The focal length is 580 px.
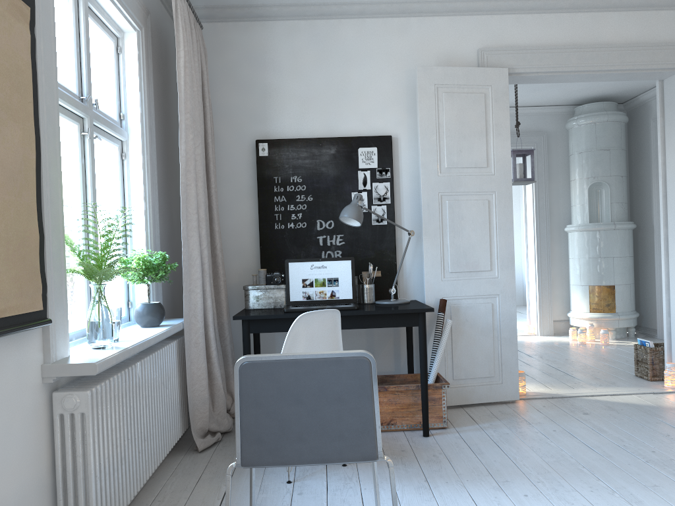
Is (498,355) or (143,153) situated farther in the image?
(498,355)

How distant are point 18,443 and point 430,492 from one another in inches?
66.8

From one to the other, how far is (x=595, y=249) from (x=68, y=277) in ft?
19.2

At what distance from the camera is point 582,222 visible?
6827 millimetres

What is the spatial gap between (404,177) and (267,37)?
1374 millimetres

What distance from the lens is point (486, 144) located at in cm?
405

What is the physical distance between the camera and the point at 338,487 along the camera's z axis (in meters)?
2.73

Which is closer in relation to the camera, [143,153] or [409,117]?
[143,153]

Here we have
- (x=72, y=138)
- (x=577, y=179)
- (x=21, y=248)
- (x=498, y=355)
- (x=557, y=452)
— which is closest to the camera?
(x=21, y=248)

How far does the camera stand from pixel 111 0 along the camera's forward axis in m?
2.82

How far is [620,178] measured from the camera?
6.70 m

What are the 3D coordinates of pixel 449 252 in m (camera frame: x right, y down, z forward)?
(0.77, -0.08, 4.01)

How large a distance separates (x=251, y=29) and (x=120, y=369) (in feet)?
8.84

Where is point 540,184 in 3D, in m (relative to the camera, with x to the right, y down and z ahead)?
(2.50, -0.98, 7.18)

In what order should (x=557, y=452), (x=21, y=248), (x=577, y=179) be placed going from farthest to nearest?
(x=577, y=179) → (x=557, y=452) → (x=21, y=248)

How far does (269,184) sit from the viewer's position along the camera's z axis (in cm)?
406

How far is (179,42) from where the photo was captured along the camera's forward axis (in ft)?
10.5

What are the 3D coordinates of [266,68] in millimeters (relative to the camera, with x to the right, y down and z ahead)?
(-498, -1369, 4104)

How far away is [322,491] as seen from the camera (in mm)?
2685

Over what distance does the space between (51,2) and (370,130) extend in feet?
7.82

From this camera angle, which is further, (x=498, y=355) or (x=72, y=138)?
(x=498, y=355)

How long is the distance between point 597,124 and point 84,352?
20.5 ft

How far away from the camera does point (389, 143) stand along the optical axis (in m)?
4.08
